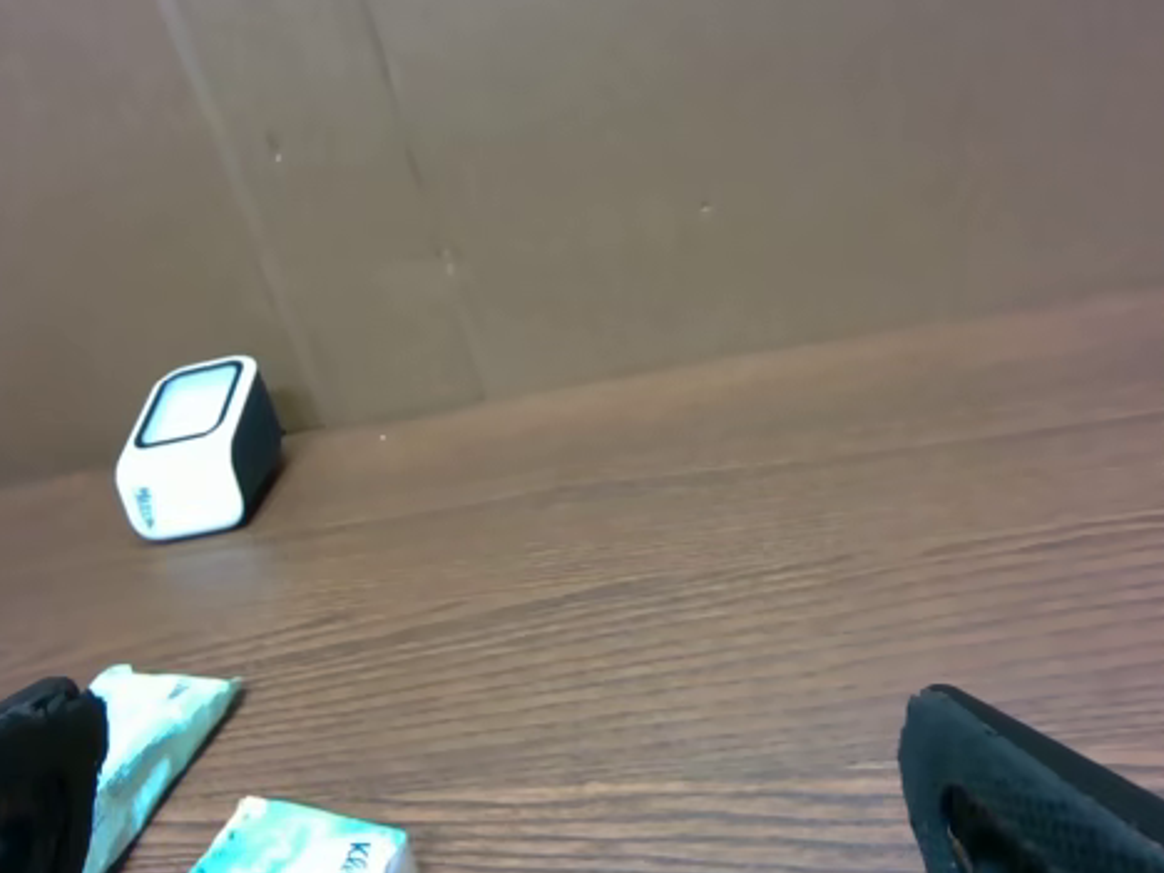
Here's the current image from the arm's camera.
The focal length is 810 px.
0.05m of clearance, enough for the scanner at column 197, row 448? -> no
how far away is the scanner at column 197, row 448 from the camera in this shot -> ~55.3cm
